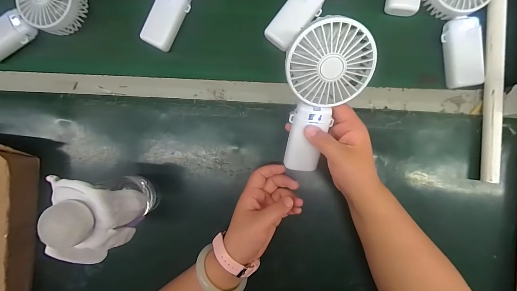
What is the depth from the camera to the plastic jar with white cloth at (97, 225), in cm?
30.7
